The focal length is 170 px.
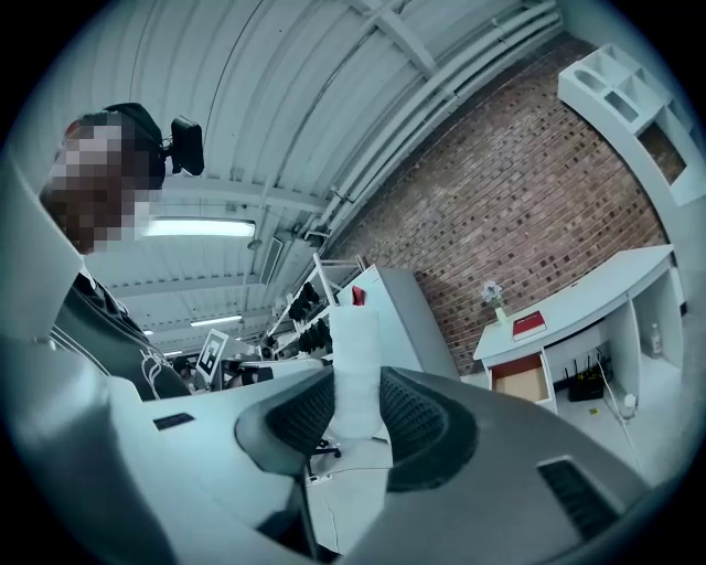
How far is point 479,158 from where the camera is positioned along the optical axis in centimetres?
106.3

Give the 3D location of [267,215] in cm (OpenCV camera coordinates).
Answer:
(-119.7, -91.9, 202.8)

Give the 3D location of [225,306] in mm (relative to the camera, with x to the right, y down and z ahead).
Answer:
(-3200, 582, 3477)

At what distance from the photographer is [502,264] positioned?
1.072 metres

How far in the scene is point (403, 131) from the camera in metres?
1.257

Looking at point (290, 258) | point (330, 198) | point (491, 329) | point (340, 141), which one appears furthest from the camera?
point (290, 258)

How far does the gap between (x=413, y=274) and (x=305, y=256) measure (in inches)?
69.78

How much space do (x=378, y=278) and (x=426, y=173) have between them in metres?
1.258

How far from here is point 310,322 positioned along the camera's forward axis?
6.163 feet

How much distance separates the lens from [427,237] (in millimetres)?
1531

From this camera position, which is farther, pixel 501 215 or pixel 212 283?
pixel 212 283

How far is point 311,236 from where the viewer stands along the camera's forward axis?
231.3 centimetres

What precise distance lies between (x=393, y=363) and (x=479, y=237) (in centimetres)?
125.2

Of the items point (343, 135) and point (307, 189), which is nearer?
point (343, 135)

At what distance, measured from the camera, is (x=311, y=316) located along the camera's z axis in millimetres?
1968

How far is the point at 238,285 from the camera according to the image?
9.126 ft

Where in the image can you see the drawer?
[522, 379]

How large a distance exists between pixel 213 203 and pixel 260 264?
152.3 centimetres
